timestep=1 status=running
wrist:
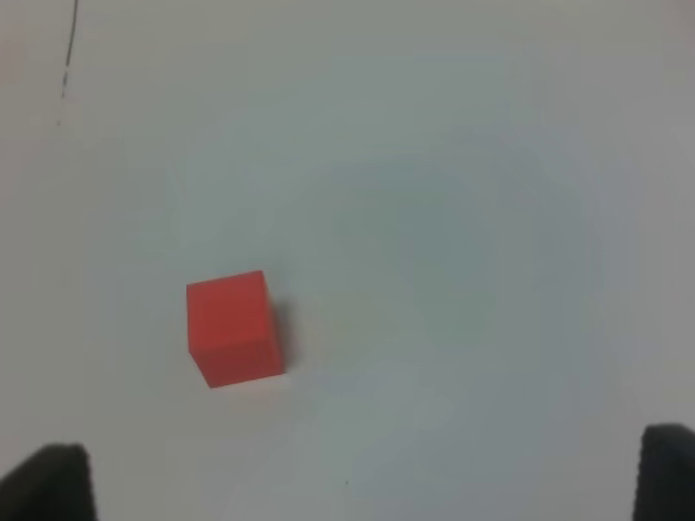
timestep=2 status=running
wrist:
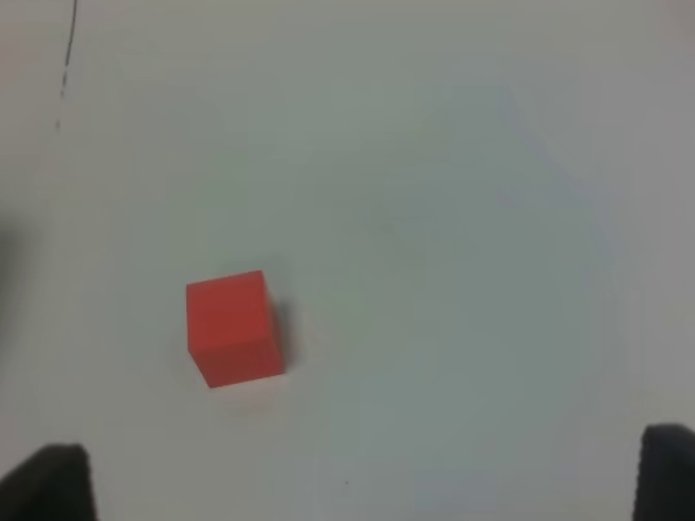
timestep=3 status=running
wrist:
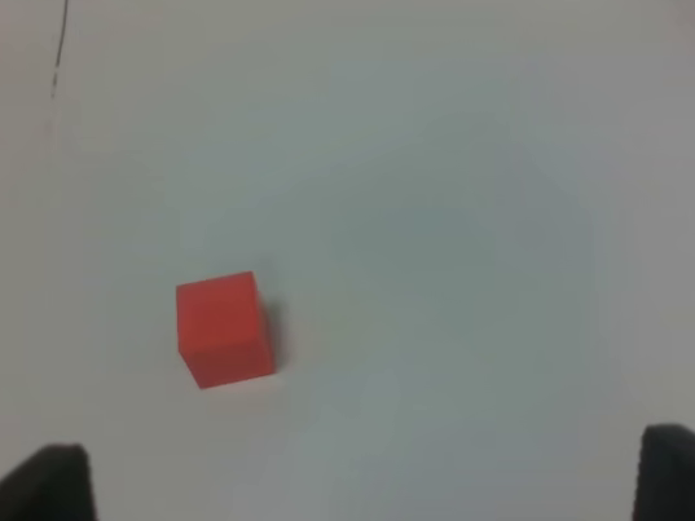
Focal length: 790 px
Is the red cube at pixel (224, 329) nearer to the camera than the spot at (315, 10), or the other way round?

the red cube at pixel (224, 329)

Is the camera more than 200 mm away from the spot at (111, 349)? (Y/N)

Y

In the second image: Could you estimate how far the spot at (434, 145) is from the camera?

504 mm

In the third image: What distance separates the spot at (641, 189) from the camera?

465 mm

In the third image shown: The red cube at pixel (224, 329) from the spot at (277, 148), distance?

181 mm

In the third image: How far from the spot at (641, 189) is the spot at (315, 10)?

288 mm

